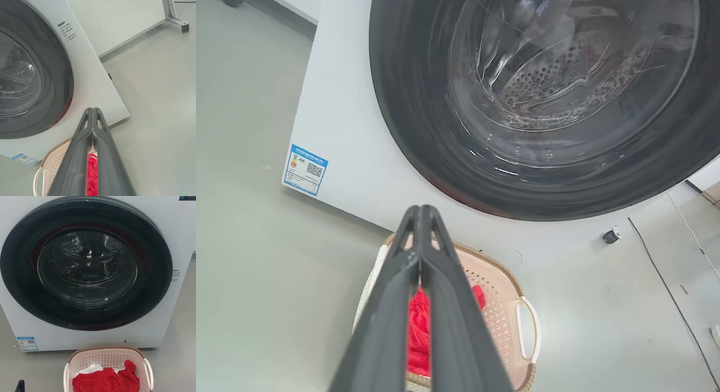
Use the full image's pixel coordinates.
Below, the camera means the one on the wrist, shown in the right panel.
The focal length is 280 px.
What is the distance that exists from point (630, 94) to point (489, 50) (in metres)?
0.221

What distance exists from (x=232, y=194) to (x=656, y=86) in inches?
27.81

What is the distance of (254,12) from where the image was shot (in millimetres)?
816

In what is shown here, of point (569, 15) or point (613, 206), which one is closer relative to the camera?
point (569, 15)

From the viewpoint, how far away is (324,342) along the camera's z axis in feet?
1.384

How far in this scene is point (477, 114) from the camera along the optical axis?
1.523 ft

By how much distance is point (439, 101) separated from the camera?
423 millimetres

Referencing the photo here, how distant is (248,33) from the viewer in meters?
0.739

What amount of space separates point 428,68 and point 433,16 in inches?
2.49

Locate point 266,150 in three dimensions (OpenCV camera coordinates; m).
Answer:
(-0.410, -0.100, 0.554)

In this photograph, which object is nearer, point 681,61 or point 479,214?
point 681,61

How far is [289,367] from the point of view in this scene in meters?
0.373

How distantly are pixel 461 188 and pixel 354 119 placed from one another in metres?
0.215

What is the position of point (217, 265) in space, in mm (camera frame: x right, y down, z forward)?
(-376, 110, 386)

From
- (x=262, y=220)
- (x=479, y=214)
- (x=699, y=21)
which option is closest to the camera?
(x=699, y=21)

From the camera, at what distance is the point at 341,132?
0.440m

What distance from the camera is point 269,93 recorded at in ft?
2.152

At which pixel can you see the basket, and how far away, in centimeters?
[499,296], 56.1 centimeters
